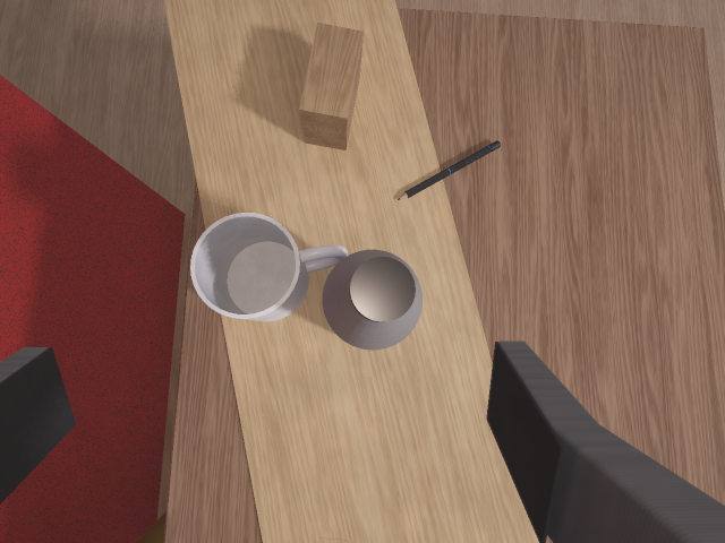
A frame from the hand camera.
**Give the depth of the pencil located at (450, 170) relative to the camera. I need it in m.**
Depth: 0.390 m.

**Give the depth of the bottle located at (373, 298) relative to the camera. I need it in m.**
Depth: 0.183 m.

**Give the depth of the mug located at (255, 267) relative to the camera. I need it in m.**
Depth: 0.369 m.

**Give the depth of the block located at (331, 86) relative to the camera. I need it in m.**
Depth: 0.338 m.

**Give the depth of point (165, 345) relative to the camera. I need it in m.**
Depth: 1.144 m.

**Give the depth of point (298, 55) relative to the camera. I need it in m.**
Depth: 0.406 m.

